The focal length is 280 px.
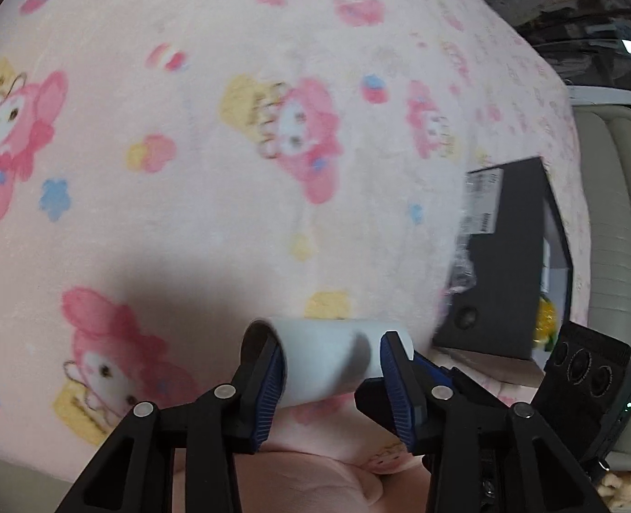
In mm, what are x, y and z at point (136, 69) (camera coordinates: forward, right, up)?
(110, -104, 108)

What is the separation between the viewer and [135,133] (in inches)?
4.59

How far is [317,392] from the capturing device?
0.378 feet

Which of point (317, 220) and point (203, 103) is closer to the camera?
point (203, 103)

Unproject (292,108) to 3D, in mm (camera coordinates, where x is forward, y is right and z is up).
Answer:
(174, -17, 102)

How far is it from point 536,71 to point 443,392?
1237 millimetres

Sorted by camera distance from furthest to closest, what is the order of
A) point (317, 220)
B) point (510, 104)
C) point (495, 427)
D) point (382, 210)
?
point (510, 104) → point (382, 210) → point (317, 220) → point (495, 427)

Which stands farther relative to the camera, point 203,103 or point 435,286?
point 435,286

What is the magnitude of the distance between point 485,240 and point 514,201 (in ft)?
0.20

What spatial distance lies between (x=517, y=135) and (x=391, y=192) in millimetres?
505

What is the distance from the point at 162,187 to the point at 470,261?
284 millimetres

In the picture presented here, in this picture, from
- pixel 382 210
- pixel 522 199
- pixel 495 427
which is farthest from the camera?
pixel 522 199

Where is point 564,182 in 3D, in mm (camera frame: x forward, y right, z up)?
(558, 717, 226)

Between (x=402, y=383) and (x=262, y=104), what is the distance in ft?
0.57

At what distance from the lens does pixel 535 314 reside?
0.19 meters

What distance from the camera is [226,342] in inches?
5.85

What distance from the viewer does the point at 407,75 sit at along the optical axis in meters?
0.24

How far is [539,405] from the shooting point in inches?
4.65

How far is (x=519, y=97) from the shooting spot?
530 millimetres

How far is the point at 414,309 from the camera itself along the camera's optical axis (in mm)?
237

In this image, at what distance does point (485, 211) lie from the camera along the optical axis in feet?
0.92

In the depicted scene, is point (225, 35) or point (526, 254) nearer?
point (225, 35)

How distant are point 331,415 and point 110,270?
192mm
